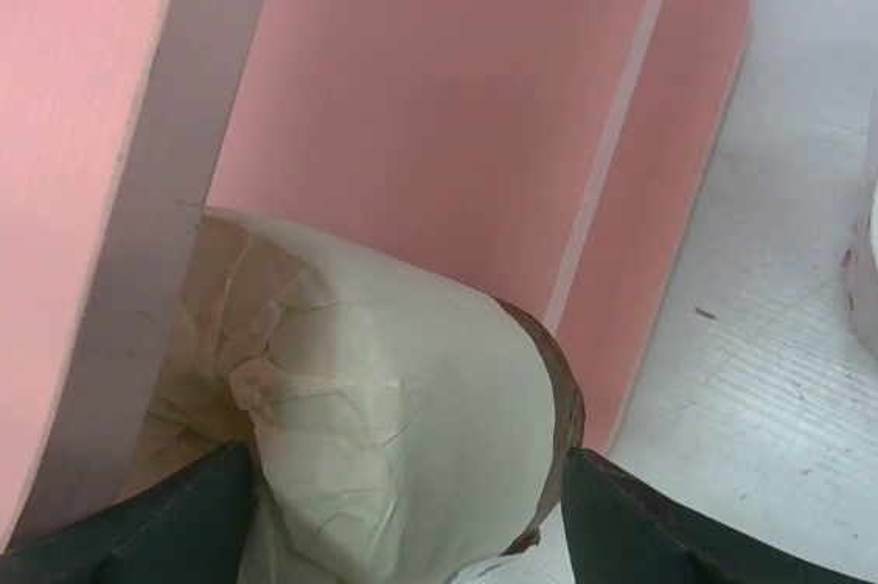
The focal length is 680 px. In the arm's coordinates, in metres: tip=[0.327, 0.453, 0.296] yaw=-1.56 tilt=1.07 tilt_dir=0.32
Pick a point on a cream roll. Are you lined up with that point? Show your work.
Cream roll: pixel (386, 451)
Spot straight below the gripper: (404, 454)
Error right in the image ≈ 0.011 m (measured parallel to the ground, though from here the point appears left of the landing spot)
Error up in the image ≈ 0.001 m
Image right, in the arm's axes = (cos(yaw), sin(yaw)) = (cos(-1.56), sin(-1.56)) = (0.011, -1.000)
Image up, in the arm's axes = (-sin(yaw), cos(yaw)) = (1.000, 0.011)
Move = error right × image right + error up × image up = 0.011 × (0.011, -1.000) + 0.001 × (1.000, 0.011) = (0.001, -0.011) m
Goal = tip + move = (0.327, 0.453) + (0.001, -0.011) = (0.328, 0.442) m
Distance to move = √(0.001² + (-0.011)²) = 0.011 m
Lined up (within 0.02 m)? 0.011 < 0.02, so yes
